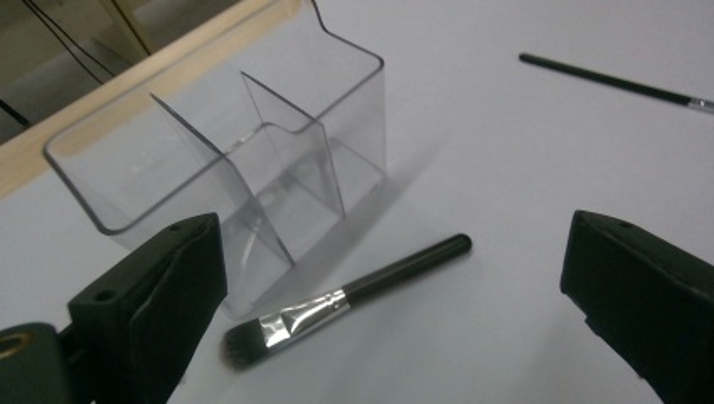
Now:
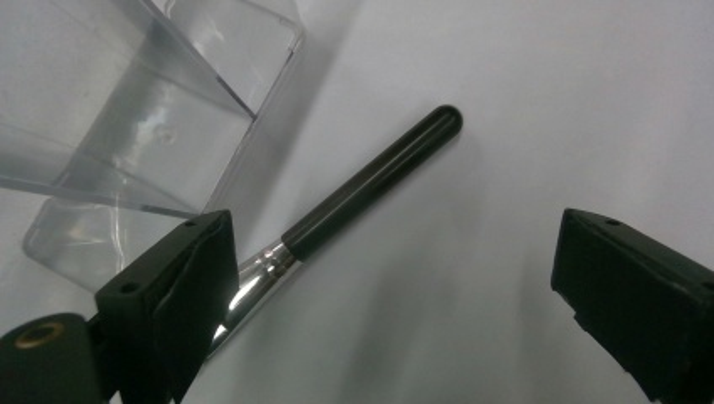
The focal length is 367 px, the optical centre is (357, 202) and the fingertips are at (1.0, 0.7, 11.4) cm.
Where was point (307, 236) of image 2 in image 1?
[358, 289]
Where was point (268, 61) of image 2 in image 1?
[361, 188]
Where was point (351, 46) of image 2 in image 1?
[412, 190]
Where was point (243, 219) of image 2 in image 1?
[318, 273]
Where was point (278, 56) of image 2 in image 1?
[367, 187]
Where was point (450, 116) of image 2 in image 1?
[464, 240]
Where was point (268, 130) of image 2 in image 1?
[349, 225]
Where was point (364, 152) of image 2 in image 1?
[406, 251]
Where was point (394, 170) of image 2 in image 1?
[423, 263]
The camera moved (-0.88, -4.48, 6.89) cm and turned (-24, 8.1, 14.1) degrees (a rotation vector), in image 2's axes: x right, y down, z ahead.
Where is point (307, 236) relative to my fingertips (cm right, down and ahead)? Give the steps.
In image 1: (358, 289)
Lens distortion: small
Without the rotation = (358, 289) rotated by (24, -8.1, -14.1) degrees = (308, 138)
Parallax in y = 138 - 236 = -98 px
Pixels from centre = 138 - 202 = -64 px
Depth = (focal length * move down - pixels from centre * move ahead) / parallax = (367 * (-4.48) - (-64) * 6.89) / (-98) = (-1644.16 - (-440.96)) / (-98) = -1203.2 / (-98) = 12.3 cm
Right of the camera = (x - centre x) * depth / focal length = (307 - 357) * 12.3 / 367 = -1.7 cm
Down from the camera = (y - centre y) * depth / focal length = (236 - 202) * 12.3 / 367 = 1.1 cm
Offset = (right, down, depth) - fingertips = (-1.7, 1.1, 12.3) - (1.0, 0.7, 11.4) = (-2.7, 0.4, 0.9) cm
Between the fingers? maybe
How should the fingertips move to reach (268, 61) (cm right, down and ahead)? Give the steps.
In image 1: (361, 188)
Lens distortion: small, but there's too little parallax to triangulate reliably
Estimated depth: about 13.8 cm
Right of the camera = (x - centre x) * depth / focal length = (268 - 357) * 13.8 / 367 = -3.3 cm
Down from the camera = (y - centre y) * depth / focal length = (61 - 202) * 13.8 / 367 = -5.3 cm
Offset = (right, down, depth) - fingertips = (-3.3, -5.3, 13.8) - (1.0, 0.7, 11.4) = (-4.3, -6.0, 2.4) cm
Between the fingers? no
